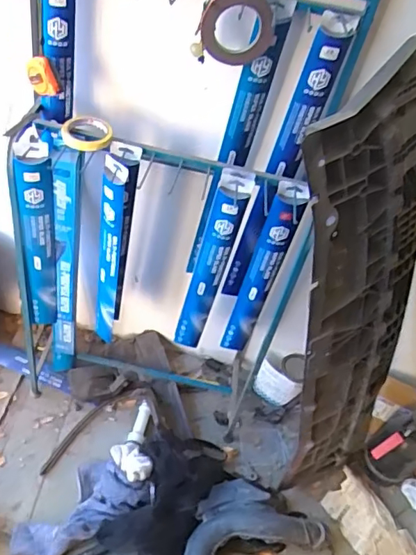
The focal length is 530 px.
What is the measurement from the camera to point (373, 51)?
0.97 metres

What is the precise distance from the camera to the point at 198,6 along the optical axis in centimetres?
88.4

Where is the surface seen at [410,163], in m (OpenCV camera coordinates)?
(0.378, -0.217, 1.053)

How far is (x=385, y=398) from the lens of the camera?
5.284ft

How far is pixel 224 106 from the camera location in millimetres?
1112

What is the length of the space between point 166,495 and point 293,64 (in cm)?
102.3

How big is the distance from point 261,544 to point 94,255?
86.9 cm

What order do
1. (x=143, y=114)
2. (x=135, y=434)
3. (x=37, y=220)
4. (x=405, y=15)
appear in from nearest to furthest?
1. (x=405, y=15)
2. (x=37, y=220)
3. (x=143, y=114)
4. (x=135, y=434)

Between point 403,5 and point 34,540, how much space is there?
1.36 metres

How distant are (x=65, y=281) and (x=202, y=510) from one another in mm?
676

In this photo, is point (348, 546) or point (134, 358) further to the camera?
point (134, 358)

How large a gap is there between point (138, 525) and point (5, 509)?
347 millimetres

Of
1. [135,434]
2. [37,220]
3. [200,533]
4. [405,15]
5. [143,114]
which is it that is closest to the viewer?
[405,15]

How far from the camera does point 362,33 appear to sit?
945mm

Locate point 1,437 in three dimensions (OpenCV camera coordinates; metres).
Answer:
(-0.575, 0.444, 1.432)

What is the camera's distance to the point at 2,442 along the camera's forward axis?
1.43 metres

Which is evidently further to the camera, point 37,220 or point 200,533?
point 200,533

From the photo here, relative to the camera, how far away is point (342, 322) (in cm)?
117.3

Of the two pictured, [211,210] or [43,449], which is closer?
[211,210]

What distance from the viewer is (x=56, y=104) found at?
105.0cm

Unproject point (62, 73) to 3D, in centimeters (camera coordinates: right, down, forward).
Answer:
(-28.5, -40.0, 100.7)

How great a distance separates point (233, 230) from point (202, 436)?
746mm

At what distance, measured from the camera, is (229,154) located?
1.14m
